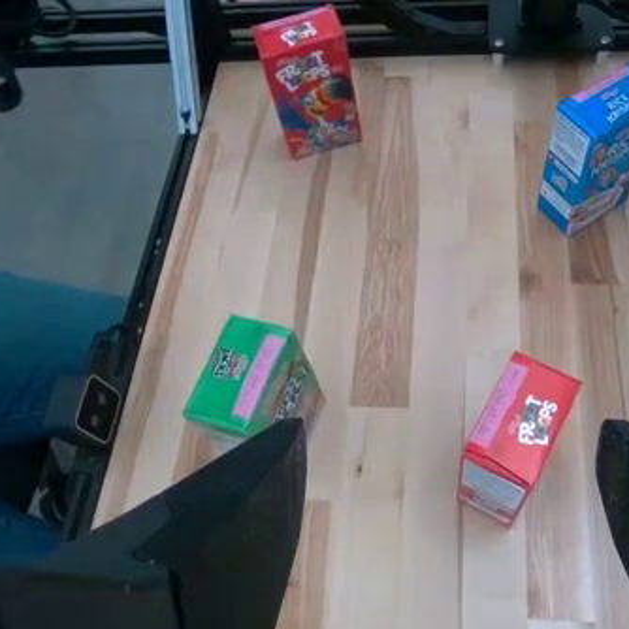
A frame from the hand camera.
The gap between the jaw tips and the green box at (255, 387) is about 27.2 cm.
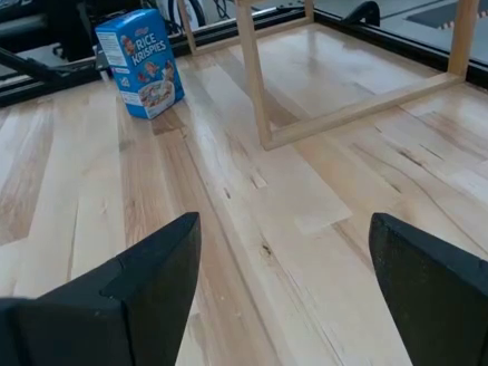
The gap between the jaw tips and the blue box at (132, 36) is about 40.3 cm.
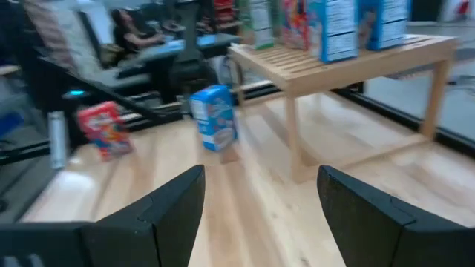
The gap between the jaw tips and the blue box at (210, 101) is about 37.5 cm.
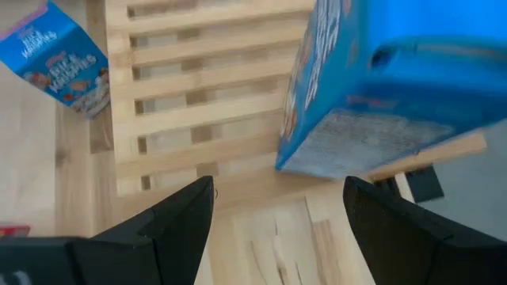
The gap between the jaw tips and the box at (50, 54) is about 27.3 cm.
